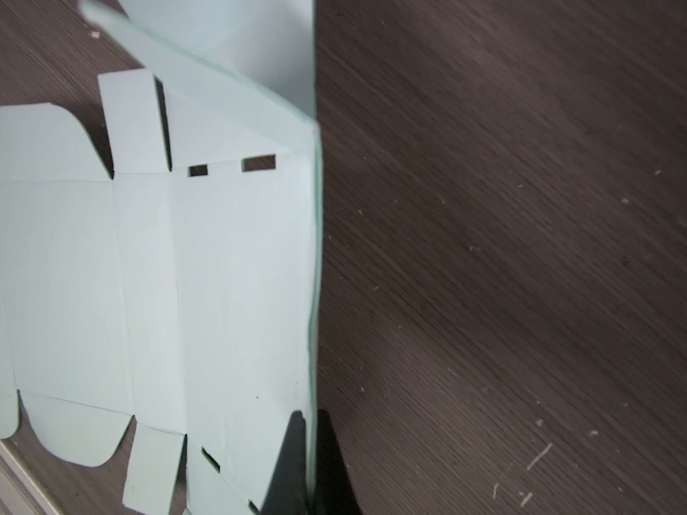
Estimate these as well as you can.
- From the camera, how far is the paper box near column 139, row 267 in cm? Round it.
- Somewhere near 15 centimeters.
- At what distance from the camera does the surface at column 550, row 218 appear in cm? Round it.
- The camera is 14 centimeters from the surface at column 550, row 218.
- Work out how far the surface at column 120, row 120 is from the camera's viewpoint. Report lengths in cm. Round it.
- Its depth is about 14 centimeters.
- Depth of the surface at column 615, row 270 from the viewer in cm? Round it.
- 14 centimeters or so.
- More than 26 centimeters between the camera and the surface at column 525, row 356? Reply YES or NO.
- NO.
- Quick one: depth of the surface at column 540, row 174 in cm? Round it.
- It's 14 centimeters away.
